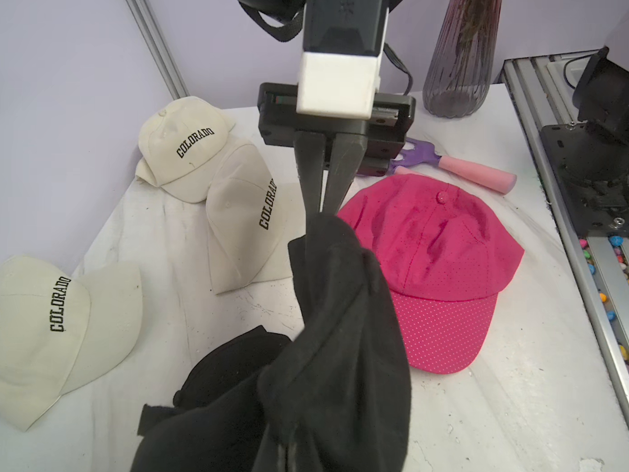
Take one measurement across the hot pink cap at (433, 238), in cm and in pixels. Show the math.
Physical size ≈ 21.9 cm
Opposite edges: (401, 171), (483, 341)
Apparent size = √((483 − 401)² + (341 − 171)²) = 189 px
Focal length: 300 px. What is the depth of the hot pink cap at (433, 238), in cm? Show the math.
Distance = focal length × physical size ÷ apparent size = 300 × 21.9 ÷ 189 = 34.8 cm
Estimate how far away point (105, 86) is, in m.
0.584
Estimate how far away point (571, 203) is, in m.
0.387
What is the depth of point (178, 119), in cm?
56.0
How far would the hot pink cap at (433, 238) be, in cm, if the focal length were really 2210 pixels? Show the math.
Distance = focal length × physical size ÷ apparent size = 2210 × 21.9 ÷ 189 = 256.1 cm
